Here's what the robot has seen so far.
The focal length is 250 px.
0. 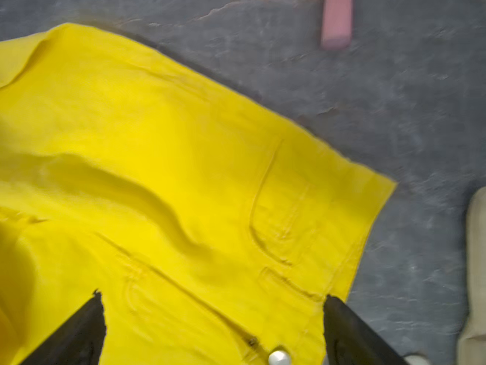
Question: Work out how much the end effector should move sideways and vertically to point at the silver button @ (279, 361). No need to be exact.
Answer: Right by 6 centimetres, down by 14 centimetres.

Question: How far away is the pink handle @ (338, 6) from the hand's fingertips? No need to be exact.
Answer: 26 centimetres.

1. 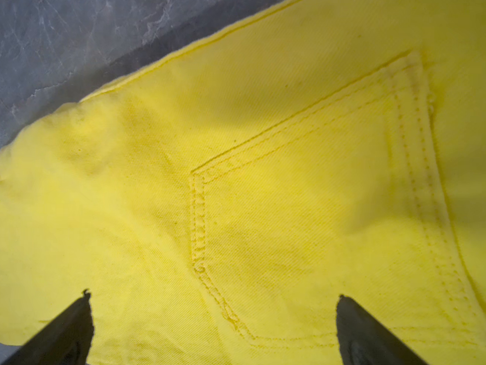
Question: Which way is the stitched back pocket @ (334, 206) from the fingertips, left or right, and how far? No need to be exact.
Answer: Right by 6 centimetres.

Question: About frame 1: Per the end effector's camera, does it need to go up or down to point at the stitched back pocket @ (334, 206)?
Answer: Up.

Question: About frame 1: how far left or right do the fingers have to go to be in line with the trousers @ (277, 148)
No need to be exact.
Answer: Right by 3 centimetres.

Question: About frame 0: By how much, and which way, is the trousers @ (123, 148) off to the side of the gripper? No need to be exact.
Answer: Left by 9 centimetres.

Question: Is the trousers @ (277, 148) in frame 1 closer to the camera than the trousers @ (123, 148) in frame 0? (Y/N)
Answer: Y.

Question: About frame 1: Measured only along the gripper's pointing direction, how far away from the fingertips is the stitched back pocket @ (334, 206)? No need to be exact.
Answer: 4 centimetres.

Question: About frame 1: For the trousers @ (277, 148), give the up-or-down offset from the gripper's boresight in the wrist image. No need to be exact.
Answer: Up by 4 centimetres.

